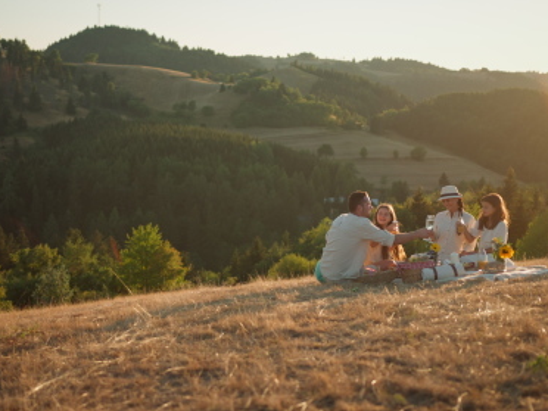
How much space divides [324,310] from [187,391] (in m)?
3.53

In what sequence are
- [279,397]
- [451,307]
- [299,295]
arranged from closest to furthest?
[279,397], [451,307], [299,295]

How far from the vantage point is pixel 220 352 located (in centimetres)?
650

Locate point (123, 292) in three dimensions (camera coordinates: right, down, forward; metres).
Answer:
(-14.86, 8.58, 57.62)

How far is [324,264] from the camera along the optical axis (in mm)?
12729

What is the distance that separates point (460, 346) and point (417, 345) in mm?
435

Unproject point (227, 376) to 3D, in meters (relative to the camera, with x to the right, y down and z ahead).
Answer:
(-0.44, 1.63, 5.57)

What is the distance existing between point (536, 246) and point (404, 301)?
3738cm

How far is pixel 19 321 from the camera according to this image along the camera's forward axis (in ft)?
38.4

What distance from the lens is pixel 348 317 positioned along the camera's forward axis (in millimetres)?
7845

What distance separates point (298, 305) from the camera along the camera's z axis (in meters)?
9.14

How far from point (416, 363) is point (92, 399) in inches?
119

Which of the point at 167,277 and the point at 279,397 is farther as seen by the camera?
the point at 167,277

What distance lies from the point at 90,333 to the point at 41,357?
4.83ft

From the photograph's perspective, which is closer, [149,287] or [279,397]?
[279,397]

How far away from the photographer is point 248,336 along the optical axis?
281 inches

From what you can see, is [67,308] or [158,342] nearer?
[158,342]

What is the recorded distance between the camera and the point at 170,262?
54036mm

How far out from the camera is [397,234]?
11.9 meters

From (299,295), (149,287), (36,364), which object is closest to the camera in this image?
(36,364)

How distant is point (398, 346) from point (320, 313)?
84.5 inches

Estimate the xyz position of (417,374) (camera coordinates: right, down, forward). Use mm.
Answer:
(1293, 1525, 5231)

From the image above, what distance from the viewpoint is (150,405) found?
4.99m
